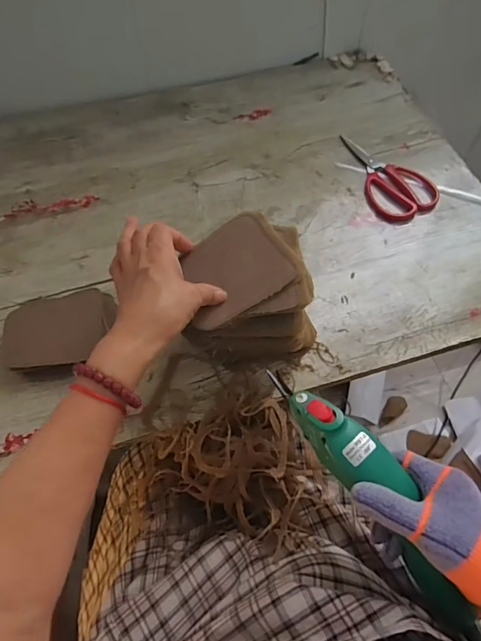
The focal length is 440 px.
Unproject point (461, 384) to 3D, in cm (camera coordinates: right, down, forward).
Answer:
(55.7, 16.2, 110.3)

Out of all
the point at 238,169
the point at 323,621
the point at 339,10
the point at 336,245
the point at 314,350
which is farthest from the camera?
the point at 339,10

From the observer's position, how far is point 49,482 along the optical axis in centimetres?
28.4

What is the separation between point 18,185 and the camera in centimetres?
67.7

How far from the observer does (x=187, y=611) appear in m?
0.431

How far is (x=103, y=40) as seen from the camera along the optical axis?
2.403ft

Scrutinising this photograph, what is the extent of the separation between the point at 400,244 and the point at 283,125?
0.306 meters

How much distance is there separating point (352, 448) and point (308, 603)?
123mm

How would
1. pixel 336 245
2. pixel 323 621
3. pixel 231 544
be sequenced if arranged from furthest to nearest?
pixel 336 245 → pixel 231 544 → pixel 323 621

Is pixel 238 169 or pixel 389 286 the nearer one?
pixel 389 286

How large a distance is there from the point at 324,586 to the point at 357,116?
2.334 ft

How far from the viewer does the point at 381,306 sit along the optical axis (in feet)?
1.840

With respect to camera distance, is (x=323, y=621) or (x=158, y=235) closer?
(x=323, y=621)

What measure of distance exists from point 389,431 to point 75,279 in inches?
31.16

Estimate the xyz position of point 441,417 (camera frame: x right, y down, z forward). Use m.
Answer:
(0.485, 0.233, 1.050)

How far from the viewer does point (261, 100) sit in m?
0.789

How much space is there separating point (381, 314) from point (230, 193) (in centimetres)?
29.2

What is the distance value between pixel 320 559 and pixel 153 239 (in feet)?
1.064

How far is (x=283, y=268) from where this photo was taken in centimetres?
43.3

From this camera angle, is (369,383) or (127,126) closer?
(127,126)

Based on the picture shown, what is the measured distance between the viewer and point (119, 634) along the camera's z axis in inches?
16.42

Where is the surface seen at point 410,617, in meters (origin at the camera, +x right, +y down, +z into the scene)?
(0.119, 0.208, 0.305)

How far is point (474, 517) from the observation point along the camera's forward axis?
0.306 metres
